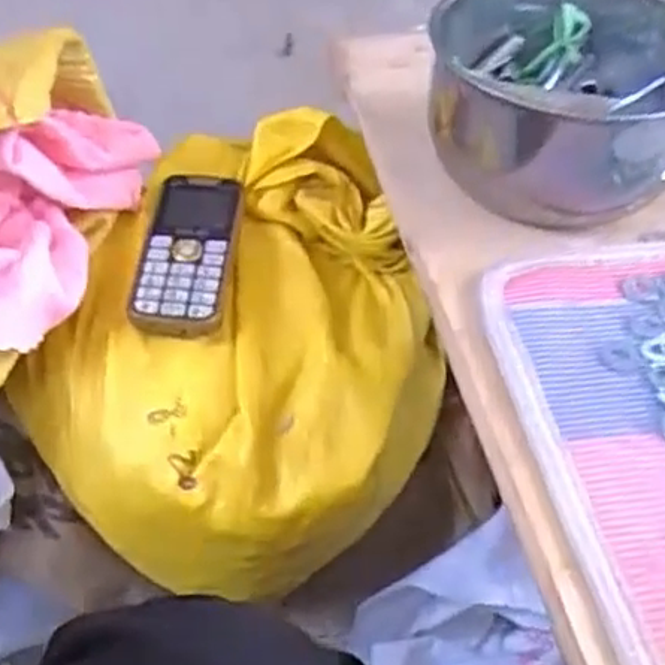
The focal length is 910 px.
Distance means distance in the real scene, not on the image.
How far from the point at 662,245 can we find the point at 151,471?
0.317 m

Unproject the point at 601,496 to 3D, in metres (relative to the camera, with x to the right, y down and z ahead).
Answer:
(0.118, 0.072, 0.416)

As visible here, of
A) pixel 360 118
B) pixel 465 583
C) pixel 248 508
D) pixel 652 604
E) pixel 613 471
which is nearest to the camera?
pixel 652 604

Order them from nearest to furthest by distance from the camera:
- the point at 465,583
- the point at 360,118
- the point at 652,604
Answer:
1. the point at 652,604
2. the point at 465,583
3. the point at 360,118

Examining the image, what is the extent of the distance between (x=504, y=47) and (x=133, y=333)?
1.017 feet

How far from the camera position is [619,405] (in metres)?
0.450

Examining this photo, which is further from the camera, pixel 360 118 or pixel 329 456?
pixel 360 118

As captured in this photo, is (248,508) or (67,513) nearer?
(248,508)

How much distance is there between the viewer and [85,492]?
55.1 centimetres

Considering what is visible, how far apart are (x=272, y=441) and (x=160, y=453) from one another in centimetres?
6.4

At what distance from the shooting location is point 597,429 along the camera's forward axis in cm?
43.9

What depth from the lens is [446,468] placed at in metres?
0.634

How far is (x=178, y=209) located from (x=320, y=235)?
0.099m

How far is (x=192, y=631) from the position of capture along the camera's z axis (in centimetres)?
38.3

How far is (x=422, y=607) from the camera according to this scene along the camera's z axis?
24.82 inches

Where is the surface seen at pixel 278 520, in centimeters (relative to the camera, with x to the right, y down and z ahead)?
(-3.1, 10.7, 52.3)

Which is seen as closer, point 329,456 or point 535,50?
point 329,456

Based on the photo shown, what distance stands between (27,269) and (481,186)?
27.0 centimetres

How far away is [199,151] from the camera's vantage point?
2.158ft

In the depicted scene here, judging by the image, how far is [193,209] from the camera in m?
0.593

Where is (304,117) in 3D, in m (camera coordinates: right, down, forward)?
(-0.019, -0.146, 0.611)

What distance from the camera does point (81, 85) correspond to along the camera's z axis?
58.4cm

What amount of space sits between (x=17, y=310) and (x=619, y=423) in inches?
12.81
